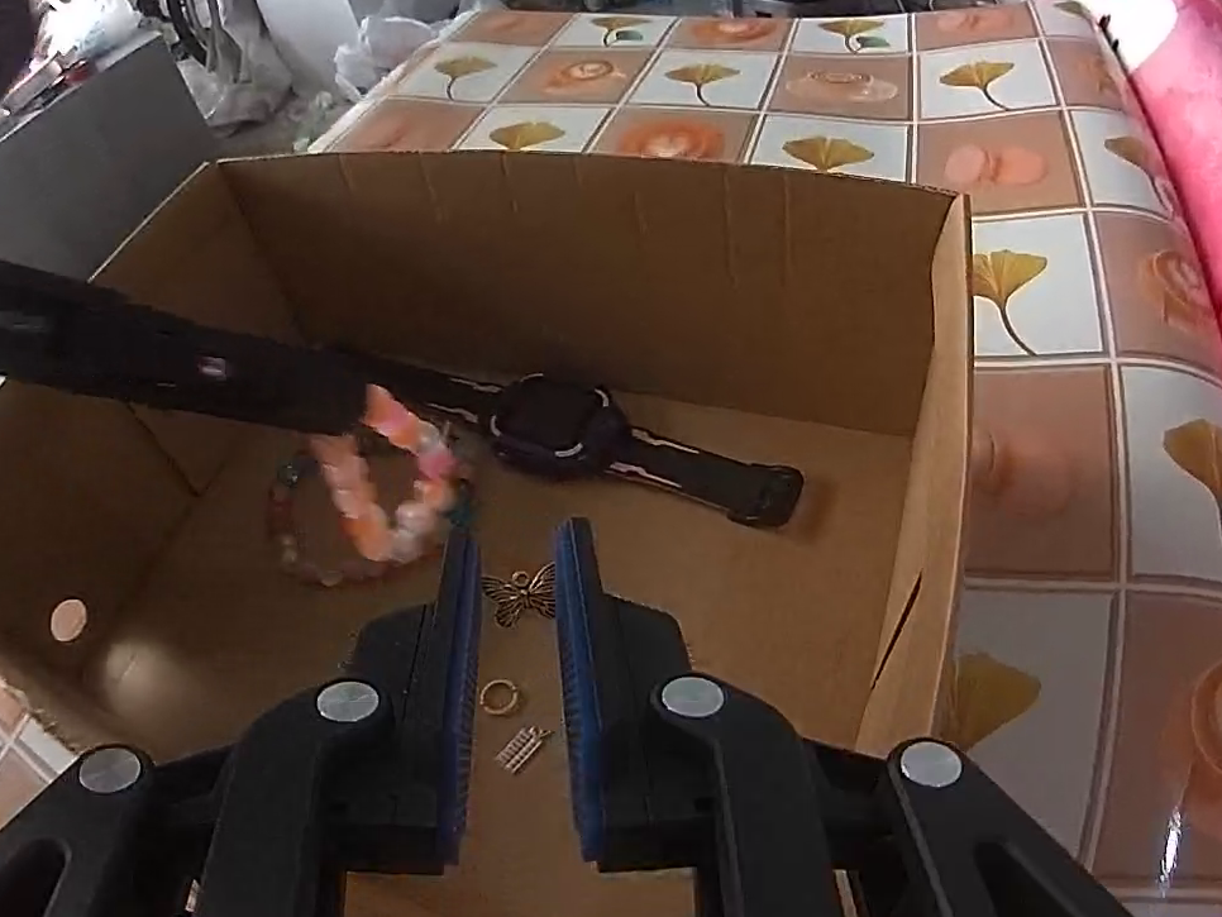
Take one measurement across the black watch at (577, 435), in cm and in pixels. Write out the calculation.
Actual size ~ 3.8 cm
Edges: (568, 478), (590, 384)
Size in the image = sqrt((590 - 568)**2 + (478 - 384)**2) = 97 px
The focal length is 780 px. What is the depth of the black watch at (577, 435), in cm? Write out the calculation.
Depth = focal length * actual size / size in the image = 780 * 3.8 / 97 = 30.6 cm
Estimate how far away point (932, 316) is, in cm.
21.9
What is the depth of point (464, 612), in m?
0.097
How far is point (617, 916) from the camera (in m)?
0.180
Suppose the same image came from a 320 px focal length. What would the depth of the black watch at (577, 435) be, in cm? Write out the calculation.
Depth = focal length * actual size / size in the image = 320 * 3.8 / 97 = 12.5 cm
